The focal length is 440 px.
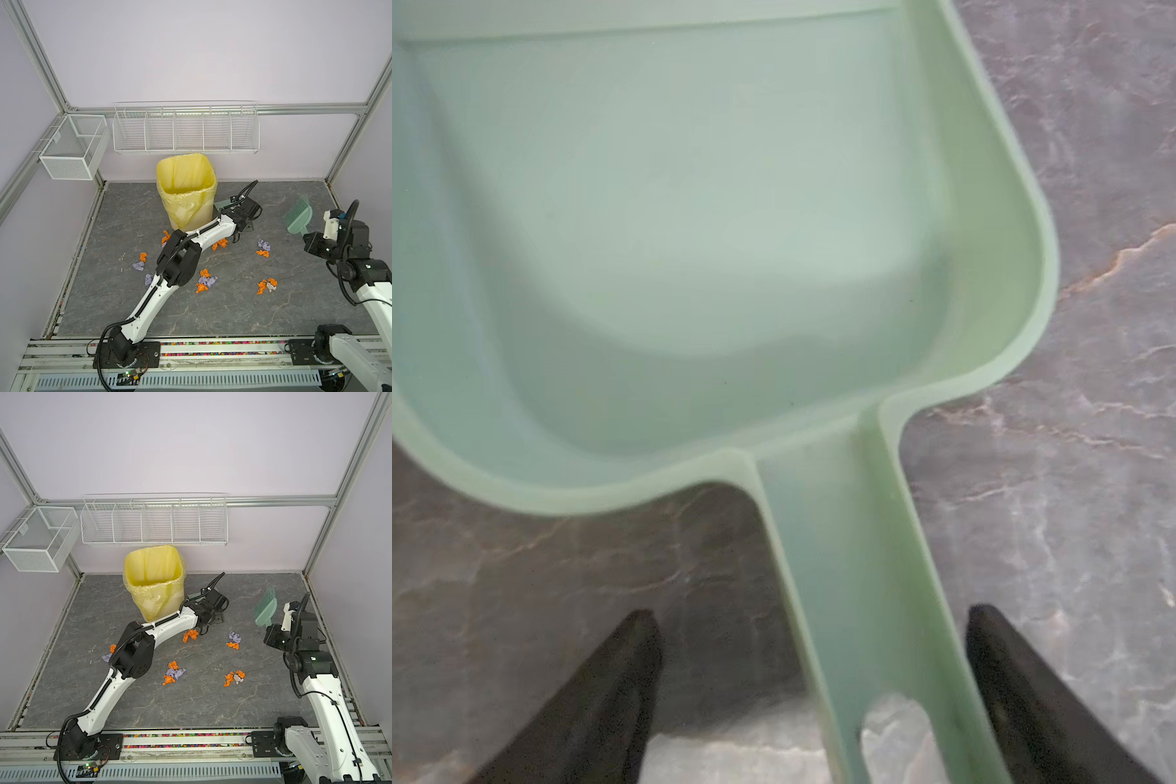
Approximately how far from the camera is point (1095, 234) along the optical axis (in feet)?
0.449

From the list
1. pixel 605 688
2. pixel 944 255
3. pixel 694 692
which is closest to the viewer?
pixel 605 688

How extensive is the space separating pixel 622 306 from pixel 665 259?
1.6 centimetres

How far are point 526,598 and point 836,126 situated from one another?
0.137 metres

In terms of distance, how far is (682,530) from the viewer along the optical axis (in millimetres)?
108

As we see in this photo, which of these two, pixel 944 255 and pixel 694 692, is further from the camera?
pixel 944 255

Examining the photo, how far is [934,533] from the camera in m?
0.118

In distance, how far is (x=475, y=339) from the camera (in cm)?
10.2

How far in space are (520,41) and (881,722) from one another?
6.20 inches

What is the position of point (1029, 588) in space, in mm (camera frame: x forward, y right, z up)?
(121, 69, -51)

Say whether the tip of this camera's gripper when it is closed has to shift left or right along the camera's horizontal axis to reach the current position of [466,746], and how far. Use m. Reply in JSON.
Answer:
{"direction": "left", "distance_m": 0.070}

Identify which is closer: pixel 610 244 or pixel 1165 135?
pixel 610 244

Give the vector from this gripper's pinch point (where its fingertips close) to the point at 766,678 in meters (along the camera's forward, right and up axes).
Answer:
(0.013, -0.008, -0.015)

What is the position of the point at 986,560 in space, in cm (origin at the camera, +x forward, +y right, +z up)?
(12.0, 5.6, -4.3)

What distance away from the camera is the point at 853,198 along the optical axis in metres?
0.124

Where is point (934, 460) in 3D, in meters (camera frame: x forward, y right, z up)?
(0.120, 0.042, -0.017)

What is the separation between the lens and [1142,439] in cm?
13.2

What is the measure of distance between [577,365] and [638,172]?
0.049 m

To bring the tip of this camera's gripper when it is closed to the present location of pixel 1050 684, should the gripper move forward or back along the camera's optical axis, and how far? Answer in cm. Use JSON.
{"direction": "back", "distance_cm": 3.0}

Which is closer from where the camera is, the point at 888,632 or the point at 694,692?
the point at 888,632

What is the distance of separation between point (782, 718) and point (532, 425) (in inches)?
3.43

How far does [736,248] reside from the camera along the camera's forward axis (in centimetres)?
11.7

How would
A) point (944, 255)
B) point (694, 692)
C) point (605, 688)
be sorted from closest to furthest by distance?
1. point (605, 688)
2. point (694, 692)
3. point (944, 255)

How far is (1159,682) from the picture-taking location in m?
0.124

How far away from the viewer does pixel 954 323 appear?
12.4cm

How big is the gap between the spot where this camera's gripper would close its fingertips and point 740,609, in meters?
0.019

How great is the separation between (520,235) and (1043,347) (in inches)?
5.72
